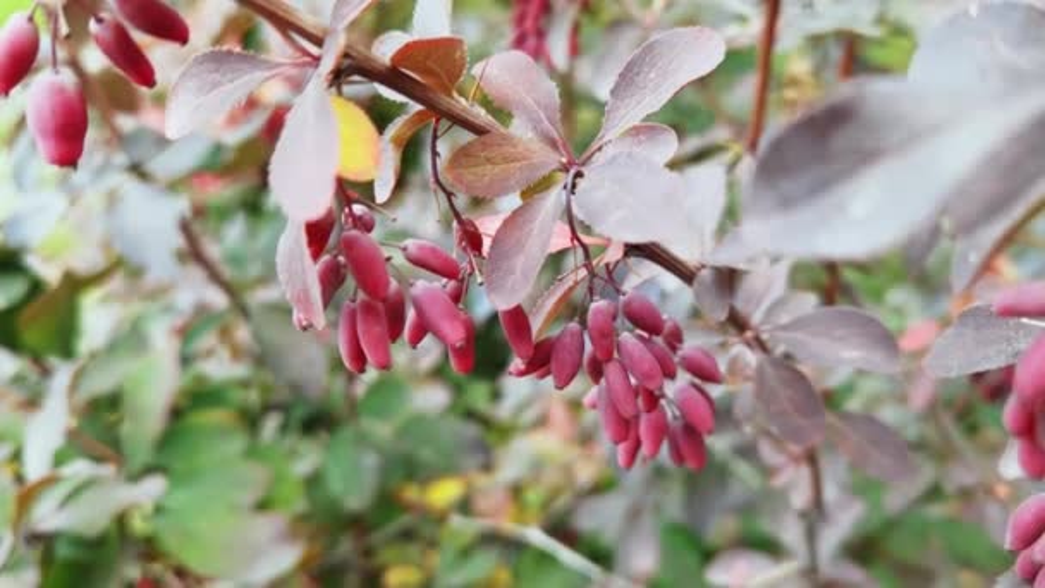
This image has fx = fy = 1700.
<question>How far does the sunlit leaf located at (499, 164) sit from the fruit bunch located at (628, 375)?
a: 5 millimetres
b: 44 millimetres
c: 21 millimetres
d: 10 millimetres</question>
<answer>b</answer>
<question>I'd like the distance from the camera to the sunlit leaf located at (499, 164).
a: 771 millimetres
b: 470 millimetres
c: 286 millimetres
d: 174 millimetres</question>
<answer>c</answer>
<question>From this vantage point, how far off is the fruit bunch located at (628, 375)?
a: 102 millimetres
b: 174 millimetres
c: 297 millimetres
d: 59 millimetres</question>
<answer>c</answer>
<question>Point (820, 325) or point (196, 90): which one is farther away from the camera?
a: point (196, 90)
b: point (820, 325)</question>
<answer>b</answer>
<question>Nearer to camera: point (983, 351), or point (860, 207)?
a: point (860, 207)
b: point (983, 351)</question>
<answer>a</answer>
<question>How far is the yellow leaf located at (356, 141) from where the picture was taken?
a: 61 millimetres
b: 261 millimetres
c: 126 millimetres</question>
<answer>b</answer>
